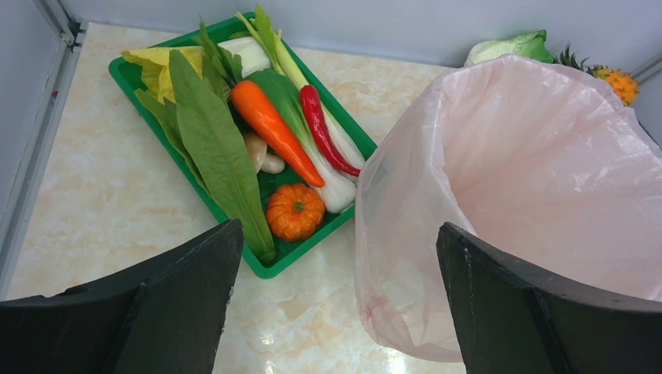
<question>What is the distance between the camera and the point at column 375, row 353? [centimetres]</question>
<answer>44.3 centimetres</answer>
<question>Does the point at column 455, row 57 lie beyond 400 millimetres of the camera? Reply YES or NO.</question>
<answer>YES</answer>
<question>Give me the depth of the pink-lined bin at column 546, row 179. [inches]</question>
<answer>13.5 inches</answer>
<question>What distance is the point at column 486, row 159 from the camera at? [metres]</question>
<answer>0.387 metres</answer>
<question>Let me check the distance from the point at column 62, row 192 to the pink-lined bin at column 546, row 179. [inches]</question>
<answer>22.8 inches</answer>
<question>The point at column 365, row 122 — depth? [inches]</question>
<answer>23.4 inches</answer>
